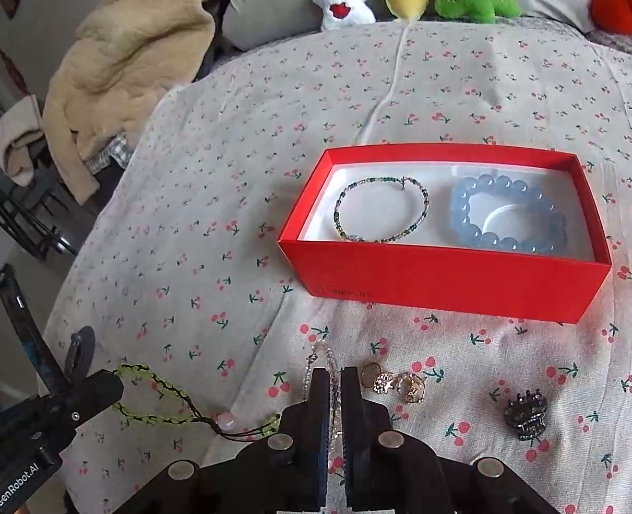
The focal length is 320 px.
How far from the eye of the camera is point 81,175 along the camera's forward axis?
3.235ft

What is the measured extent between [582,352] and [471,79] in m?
0.32

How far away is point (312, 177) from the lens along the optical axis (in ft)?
0.70

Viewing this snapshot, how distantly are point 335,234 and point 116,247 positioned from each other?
1.116 ft

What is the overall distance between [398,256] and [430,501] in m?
0.12

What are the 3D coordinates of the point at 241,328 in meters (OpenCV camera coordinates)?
(-0.054, 0.051, 0.223)

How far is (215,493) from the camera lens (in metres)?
0.06

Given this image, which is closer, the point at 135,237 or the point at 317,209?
the point at 317,209

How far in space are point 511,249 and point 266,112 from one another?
1.250 ft

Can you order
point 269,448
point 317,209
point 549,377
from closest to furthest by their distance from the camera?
point 269,448, point 549,377, point 317,209

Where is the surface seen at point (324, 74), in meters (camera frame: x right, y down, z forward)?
(0.008, -0.265, 0.411)

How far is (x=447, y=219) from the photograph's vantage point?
0.575 ft

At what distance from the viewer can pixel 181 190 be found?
382mm

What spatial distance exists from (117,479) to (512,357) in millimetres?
297

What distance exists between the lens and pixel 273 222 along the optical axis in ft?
0.89

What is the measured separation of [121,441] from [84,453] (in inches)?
2.60

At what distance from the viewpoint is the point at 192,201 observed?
34.8 centimetres

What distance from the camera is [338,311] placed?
0.686 feet

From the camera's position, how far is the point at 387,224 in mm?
190

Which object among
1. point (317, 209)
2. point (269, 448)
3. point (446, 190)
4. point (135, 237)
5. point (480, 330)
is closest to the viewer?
point (269, 448)

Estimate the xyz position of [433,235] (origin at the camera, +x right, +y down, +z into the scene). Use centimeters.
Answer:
(6.6, -1.3, 17.3)

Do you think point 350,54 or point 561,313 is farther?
point 350,54

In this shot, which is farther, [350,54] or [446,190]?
[350,54]
